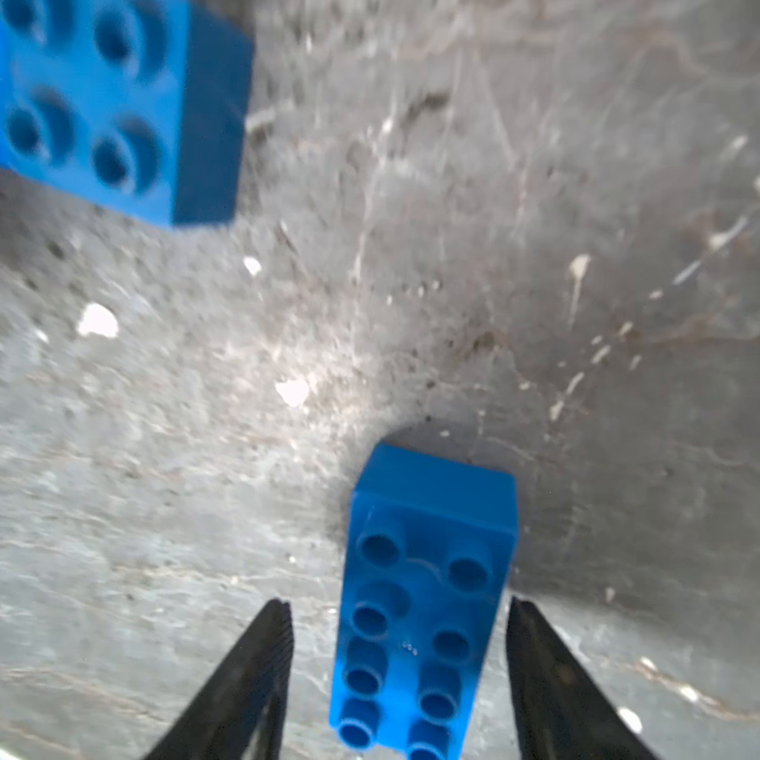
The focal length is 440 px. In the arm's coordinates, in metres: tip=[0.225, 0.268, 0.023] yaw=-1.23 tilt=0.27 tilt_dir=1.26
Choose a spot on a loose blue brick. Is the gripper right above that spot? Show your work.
Loose blue brick: at (428, 588)
Going straight down, the gripper lands at: (409, 620)
Offset right in the image ≈ 0.005 m
Offset up in the image ≈ 0.015 m
Image right, in the arm's axes = (cos(yaw), sin(yaw)) = (cos(-1.23), sin(-1.23)) = (0.334, -0.942)
Image up, in the arm's axes = (-sin(yaw), cos(yaw)) = (0.942, 0.334)
Move = offset right × image right + offset up × image up = 0.005 × (0.334, -0.942) + 0.015 × (0.942, 0.334) = (0.016, 0.000) m
Goal = tip + move = (0.225, 0.268) + (0.016, 0.000) = (0.241, 0.268) m
Distance to move = √(0.016² + 0.000²) = 0.016 m
Lined up (within 0.02 m)? 0.016 < 0.02, so yes
